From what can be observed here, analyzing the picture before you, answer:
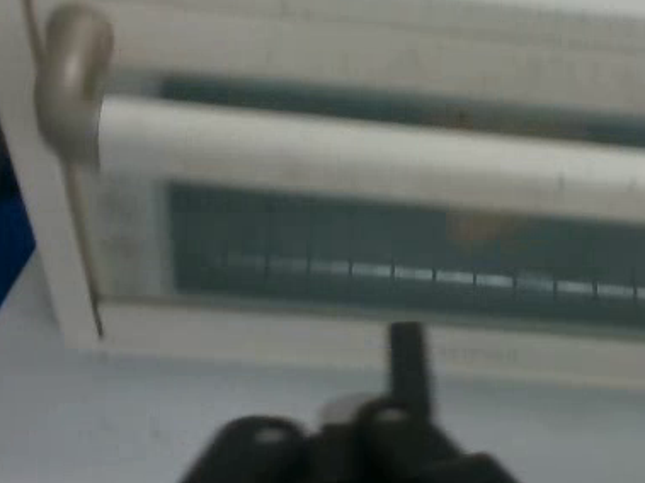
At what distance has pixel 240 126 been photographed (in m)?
0.326

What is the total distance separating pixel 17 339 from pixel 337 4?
33.6 centimetres

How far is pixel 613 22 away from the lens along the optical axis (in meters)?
0.333

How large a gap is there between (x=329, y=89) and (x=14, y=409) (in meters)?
0.299

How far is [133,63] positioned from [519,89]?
0.444 ft

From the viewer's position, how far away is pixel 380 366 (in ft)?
1.913

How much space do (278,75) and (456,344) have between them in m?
0.248

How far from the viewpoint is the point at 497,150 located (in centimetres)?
34.5

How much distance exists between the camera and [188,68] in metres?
0.360

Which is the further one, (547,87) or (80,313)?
(80,313)

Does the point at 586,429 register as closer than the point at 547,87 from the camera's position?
No

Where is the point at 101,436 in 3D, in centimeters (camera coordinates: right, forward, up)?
(-11.6, 56.4, -10.3)

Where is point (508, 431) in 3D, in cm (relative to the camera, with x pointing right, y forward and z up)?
(10.4, 58.1, -10.7)

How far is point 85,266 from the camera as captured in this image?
0.490 meters

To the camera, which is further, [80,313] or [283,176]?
[80,313]

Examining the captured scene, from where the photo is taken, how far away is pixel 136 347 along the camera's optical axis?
57.4 cm

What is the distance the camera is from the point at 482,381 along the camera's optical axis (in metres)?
0.596

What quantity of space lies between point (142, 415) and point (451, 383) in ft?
0.566

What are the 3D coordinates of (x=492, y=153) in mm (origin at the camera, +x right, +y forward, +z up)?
(57, 344, 30)

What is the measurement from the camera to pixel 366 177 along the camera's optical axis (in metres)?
0.341

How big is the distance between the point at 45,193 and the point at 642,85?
23.8cm
